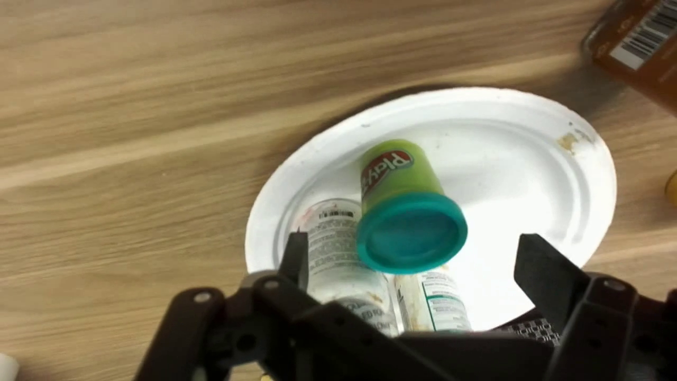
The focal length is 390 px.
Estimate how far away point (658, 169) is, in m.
0.233
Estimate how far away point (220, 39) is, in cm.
17.2
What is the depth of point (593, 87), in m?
0.196
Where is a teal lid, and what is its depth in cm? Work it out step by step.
Pixel: (412, 232)
Opposite edges: (357, 233), (466, 233)
Size in pixels = 466 - 357 = 109 px
Physical size ≈ 4.9 cm
Distance from the camera = focal length · physical size / size in pixels = 390 · 4.9 / 109 = 17.5 cm
